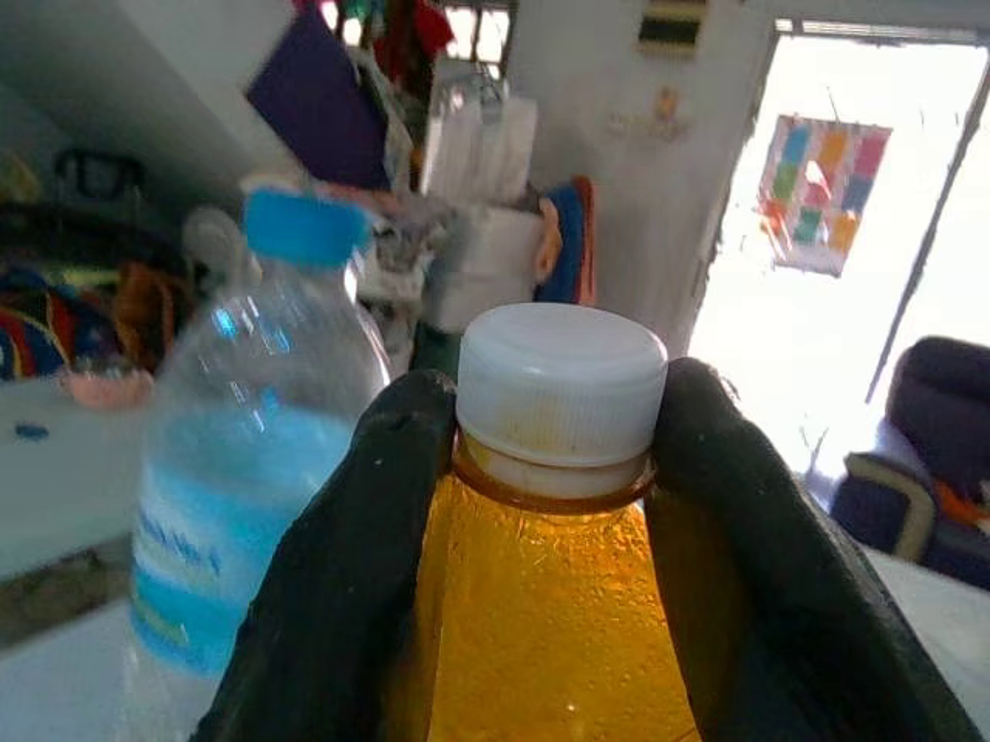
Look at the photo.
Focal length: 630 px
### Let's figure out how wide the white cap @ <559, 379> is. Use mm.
26 mm, roughly.

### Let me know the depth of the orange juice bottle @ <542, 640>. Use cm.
About 8.8 cm.

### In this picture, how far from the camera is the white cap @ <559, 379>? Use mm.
Looks like 74 mm.

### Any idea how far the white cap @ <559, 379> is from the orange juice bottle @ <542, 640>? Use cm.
It comes to 4.0 cm.

